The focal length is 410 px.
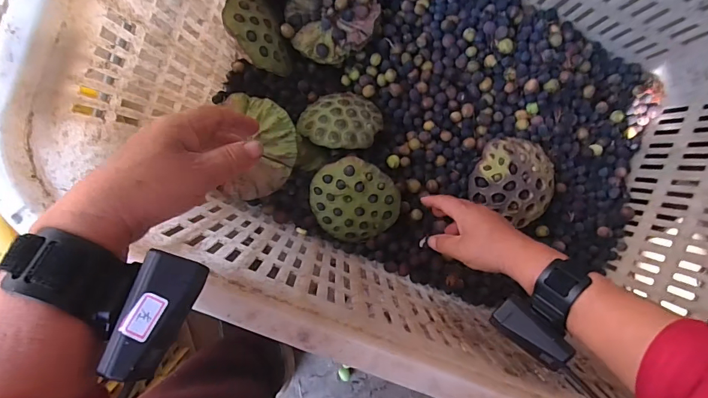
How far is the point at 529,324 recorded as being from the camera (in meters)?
0.373

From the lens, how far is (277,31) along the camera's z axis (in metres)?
0.577

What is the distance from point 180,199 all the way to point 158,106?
0.271 m

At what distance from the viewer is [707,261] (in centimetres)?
46.5

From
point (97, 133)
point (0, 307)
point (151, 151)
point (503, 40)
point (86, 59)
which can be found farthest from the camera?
point (503, 40)

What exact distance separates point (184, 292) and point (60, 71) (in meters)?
0.231

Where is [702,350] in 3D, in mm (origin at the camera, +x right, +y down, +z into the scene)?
(235, 102, 277)

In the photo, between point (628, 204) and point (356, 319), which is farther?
point (628, 204)

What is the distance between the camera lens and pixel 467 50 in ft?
1.941

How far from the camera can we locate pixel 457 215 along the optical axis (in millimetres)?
462

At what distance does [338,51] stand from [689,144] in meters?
0.489

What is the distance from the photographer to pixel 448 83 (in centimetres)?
60.8

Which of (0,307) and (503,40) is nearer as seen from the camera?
(0,307)

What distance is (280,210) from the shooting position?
22.51 inches

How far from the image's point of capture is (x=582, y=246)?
58.5cm

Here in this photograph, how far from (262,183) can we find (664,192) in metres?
0.541

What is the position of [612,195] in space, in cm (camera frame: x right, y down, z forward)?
(37.7, -0.5, 60.1)

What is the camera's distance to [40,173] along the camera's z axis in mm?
327

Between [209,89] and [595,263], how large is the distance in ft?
1.978

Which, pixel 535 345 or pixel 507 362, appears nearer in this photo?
pixel 535 345

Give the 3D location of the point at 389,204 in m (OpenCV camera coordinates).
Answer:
(0.048, 0.007, 0.549)

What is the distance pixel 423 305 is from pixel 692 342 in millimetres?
257

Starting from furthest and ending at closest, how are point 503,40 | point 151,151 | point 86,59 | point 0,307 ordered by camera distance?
point 503,40 > point 86,59 > point 151,151 > point 0,307
